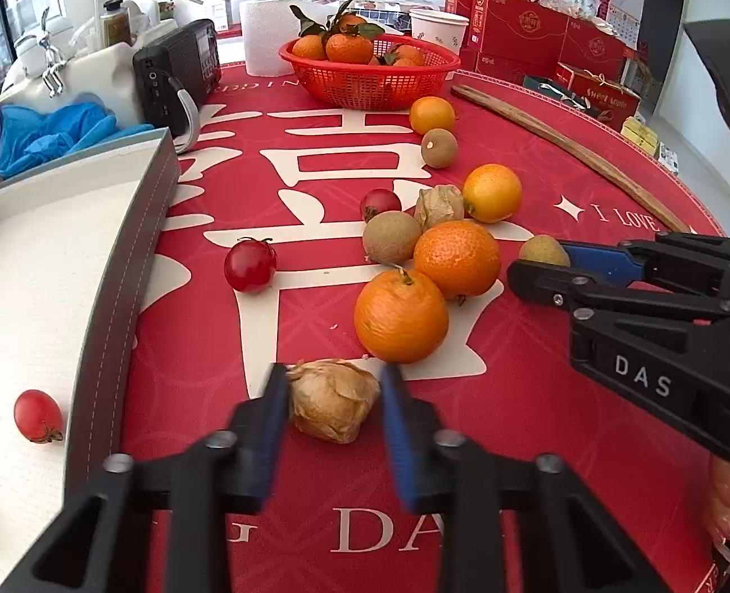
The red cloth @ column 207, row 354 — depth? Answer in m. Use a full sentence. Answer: Along the camera's viewing axis, the red cloth @ column 207, row 354 is 0.131 meters out.
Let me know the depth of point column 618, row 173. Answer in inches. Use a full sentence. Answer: Looking through the camera, point column 618, row 173 is about 9.6 inches away.
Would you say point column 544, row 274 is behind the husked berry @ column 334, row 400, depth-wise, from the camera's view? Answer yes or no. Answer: Yes
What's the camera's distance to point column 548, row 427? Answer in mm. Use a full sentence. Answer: Point column 548, row 427 appears at a camera distance of 121 millimeters.
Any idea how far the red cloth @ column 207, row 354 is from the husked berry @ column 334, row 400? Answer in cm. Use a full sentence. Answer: The distance from the red cloth @ column 207, row 354 to the husked berry @ column 334, row 400 is 6.4 centimeters.
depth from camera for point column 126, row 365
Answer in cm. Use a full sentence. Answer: Along the camera's viewing axis, point column 126, row 365 is 11.7 centimeters out.
